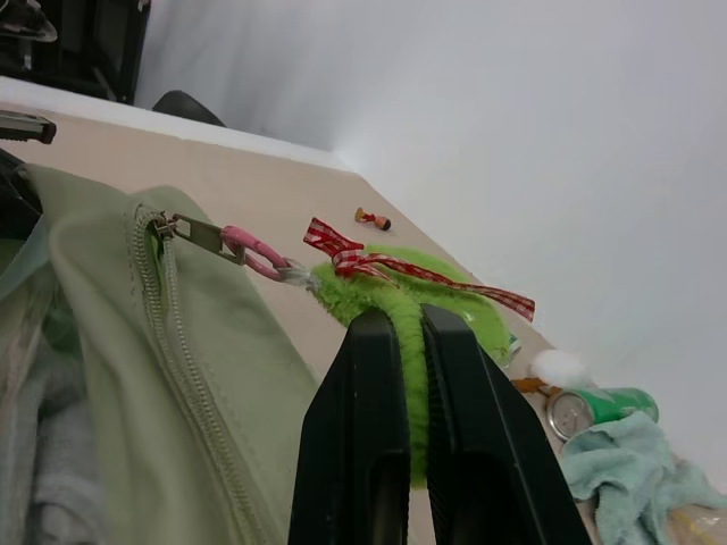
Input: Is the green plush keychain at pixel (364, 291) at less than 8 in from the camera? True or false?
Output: true
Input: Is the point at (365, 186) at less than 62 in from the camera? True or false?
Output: true
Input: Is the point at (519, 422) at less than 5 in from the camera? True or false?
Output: true
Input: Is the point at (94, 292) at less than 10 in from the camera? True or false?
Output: true
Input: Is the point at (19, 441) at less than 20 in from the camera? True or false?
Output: true
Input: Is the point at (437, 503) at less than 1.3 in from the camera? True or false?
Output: false
